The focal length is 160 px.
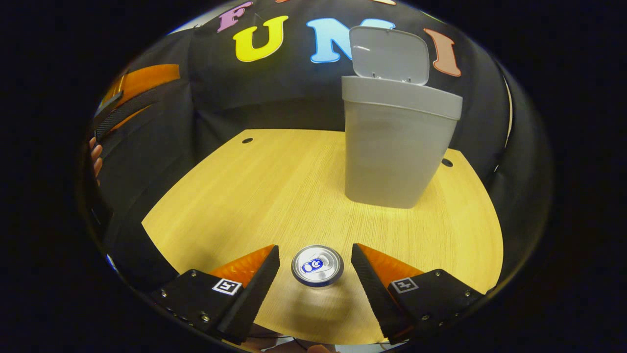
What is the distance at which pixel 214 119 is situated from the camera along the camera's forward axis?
2.289 ft

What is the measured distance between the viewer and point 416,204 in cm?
29.2

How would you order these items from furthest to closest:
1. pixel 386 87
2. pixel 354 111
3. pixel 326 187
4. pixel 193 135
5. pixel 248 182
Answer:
pixel 193 135, pixel 248 182, pixel 326 187, pixel 354 111, pixel 386 87

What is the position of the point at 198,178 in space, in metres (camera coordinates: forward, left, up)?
(0.442, 0.415, 0.010)

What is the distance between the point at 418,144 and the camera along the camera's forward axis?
0.630 feet

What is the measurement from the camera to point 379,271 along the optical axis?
0.289ft

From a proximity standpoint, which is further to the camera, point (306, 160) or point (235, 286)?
point (306, 160)

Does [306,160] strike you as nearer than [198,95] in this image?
Yes

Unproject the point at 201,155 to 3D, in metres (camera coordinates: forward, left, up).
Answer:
(0.789, 0.731, 0.190)

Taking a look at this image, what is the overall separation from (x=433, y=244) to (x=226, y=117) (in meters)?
1.04

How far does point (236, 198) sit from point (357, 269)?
339 mm

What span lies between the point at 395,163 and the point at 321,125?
0.49 meters

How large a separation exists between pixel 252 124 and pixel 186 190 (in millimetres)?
515

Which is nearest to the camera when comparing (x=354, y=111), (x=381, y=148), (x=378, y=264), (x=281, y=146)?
(x=378, y=264)

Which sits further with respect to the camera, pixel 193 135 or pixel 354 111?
pixel 193 135

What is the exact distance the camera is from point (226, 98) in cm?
61.1

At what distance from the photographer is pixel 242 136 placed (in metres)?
0.70

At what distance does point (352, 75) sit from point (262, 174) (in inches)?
19.62

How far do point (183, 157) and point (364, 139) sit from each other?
1.08m

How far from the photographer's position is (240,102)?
2.051 ft

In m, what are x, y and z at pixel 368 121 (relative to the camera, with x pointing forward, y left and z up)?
(0.202, -0.078, 0.099)

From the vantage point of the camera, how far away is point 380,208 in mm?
300

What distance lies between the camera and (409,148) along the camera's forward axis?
204mm
